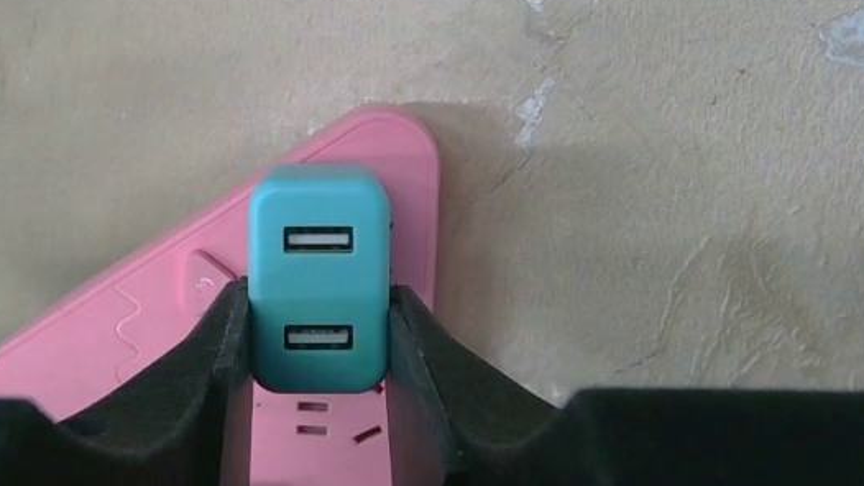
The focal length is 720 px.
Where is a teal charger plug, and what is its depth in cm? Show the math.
Pixel: (317, 204)
Edges: (319, 165), (319, 393)
Size in the image = 393 - 165 = 228 px
True size ~ 4.1 cm
Distance from the camera = focal length * true size / size in the image = 720 * 4.1 / 228 = 12.9 cm
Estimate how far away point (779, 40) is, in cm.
15.6
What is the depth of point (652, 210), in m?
0.173
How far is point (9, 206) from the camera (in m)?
0.301
